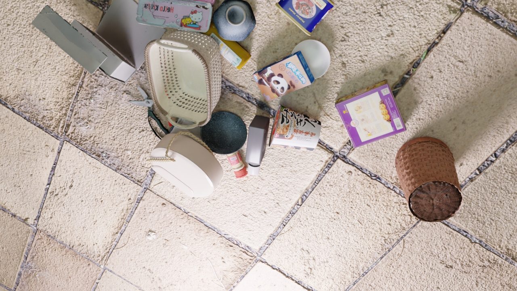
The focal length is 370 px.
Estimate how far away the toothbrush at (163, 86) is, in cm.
110.7
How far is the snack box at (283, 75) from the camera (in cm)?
99.2
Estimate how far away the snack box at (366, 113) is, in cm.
100.0
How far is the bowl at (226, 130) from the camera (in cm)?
110.6
